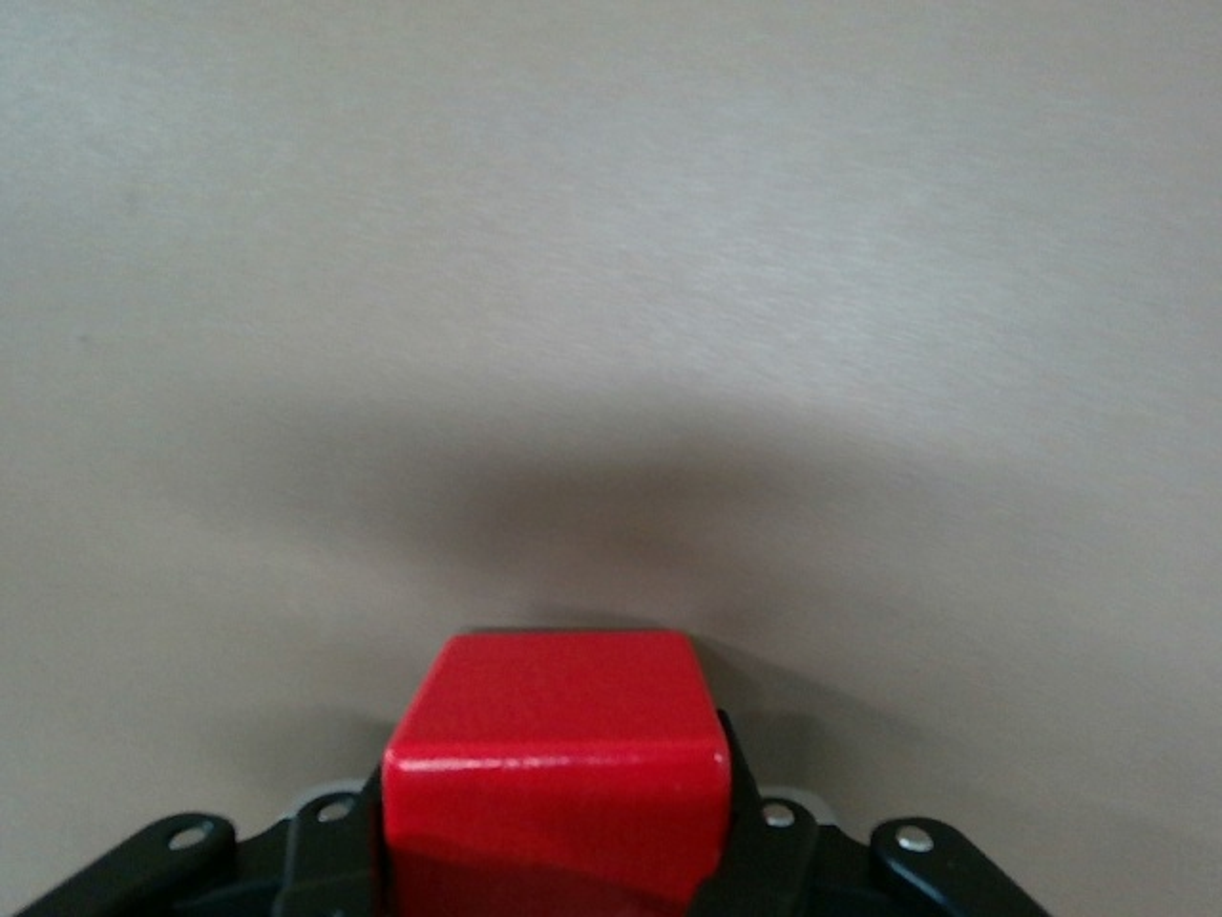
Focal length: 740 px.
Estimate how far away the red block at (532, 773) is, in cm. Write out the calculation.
Actual size ≈ 5.0 cm
Endpoints: (382, 773), (728, 773)
Size in the image = 728 - 382 = 346 px
Depth = focal length · actual size / size in the image = 740 · 5.0 / 346 = 10.7 cm
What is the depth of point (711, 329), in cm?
14.3
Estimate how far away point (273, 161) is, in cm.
14.8
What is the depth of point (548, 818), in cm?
10.6
